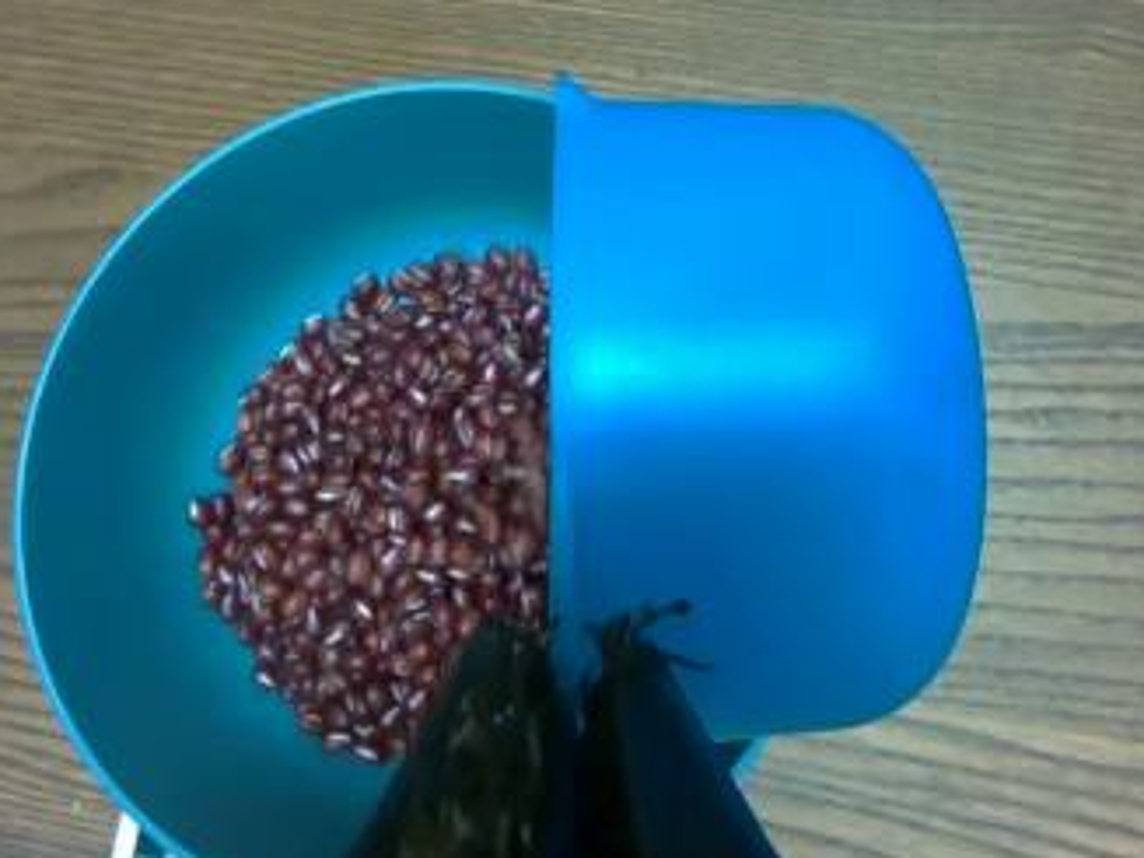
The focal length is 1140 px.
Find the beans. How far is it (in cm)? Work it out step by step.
Position in the image: (376, 523)
Opposite edges: (365, 758), (370, 278)
Span in pixels = sqrt((370 - 365)**2 + (758 - 278)**2) = 480 px
Real span ~ 11.4 cm
Distance from the camera = focal length * real span / span in pixels = 1140 * 11.4 / 480 = 27.1 cm
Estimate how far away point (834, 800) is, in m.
0.297
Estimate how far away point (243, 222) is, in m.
0.262
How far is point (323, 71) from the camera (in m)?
0.364
